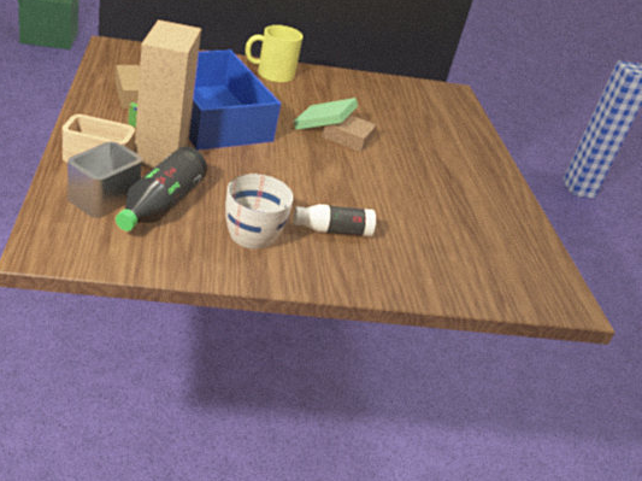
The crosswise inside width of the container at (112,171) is 63 mm.
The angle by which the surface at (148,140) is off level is 90 deg.
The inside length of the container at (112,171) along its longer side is 87 mm.
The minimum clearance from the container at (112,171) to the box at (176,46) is 58 mm.
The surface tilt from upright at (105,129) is 1 deg.
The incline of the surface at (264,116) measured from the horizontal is 90 deg.
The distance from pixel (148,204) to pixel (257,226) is 170 mm.
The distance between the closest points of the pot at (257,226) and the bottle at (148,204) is 77 mm.
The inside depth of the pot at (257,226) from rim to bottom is 81 mm.
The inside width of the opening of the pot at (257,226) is 100 mm.
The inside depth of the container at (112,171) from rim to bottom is 66 mm.
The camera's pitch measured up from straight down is 54 deg.
